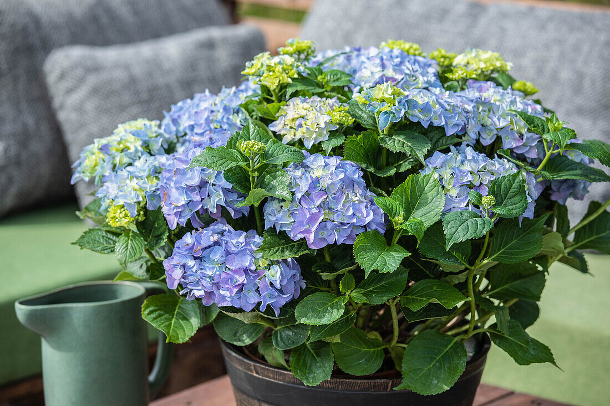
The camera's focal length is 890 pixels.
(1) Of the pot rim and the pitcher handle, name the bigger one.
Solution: the pot rim
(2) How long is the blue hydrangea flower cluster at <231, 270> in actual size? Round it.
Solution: 5 inches
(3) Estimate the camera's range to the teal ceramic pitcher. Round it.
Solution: 38 inches
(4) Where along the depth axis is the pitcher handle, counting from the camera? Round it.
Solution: 42 inches
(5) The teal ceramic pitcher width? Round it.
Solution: 7 inches
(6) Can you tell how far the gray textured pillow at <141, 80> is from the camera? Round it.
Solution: 72 inches
